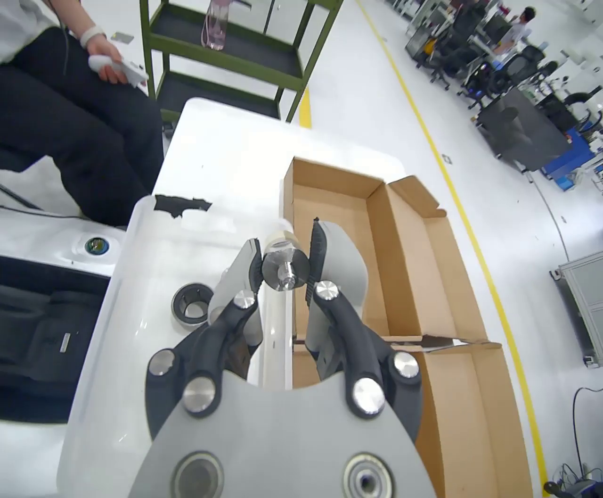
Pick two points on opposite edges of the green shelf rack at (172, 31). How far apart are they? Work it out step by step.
Actual size ~ 67.5 cm
Edge pixels: (144, 61), (316, 61)
Size in the image = 316 - 144 = 172 px
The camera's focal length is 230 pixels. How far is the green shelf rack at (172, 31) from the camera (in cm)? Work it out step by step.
Depth = focal length * actual size / size in the image = 230 * 67.5 / 172 = 90.3 cm
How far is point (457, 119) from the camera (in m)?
2.71
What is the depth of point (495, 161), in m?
2.58
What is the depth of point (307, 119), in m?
1.63
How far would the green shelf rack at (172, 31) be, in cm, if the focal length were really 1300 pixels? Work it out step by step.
Depth = focal length * actual size / size in the image = 1300 * 67.5 / 172 = 510.2 cm
